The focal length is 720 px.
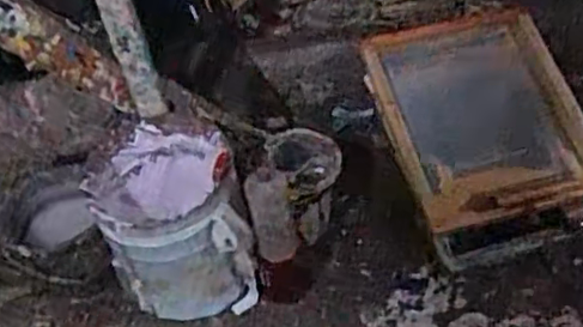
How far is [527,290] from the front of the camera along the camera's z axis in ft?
5.021

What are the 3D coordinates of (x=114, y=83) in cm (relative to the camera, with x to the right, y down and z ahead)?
(-35.1, -16.0, 144.7)

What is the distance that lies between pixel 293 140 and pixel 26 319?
0.700m

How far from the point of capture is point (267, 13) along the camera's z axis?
2036mm

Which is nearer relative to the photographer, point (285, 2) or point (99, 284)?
point (99, 284)

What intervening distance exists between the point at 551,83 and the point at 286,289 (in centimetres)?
81.6

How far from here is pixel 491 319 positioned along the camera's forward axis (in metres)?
1.508

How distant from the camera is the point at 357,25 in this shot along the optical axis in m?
1.979

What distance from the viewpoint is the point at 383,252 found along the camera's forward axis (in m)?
1.616

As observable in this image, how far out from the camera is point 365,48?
5.970ft

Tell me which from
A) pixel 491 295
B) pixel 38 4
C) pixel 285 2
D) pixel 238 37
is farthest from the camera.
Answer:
pixel 285 2

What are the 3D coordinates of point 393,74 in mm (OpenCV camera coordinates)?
(258, -225, 1812)

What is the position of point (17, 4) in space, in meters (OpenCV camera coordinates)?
(-0.484, -0.282, 1.295)

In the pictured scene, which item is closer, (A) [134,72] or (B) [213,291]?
(A) [134,72]

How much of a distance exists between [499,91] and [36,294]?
118.3cm

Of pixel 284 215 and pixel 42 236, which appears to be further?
pixel 42 236

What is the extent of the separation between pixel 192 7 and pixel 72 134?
438 millimetres

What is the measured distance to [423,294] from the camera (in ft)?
5.112

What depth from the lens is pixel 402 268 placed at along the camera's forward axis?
1591mm

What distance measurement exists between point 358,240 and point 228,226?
0.388 metres

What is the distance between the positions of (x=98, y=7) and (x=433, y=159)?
0.855 m

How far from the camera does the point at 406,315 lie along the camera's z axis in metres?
1.538

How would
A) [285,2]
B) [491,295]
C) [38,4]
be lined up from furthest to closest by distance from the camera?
[285,2], [491,295], [38,4]
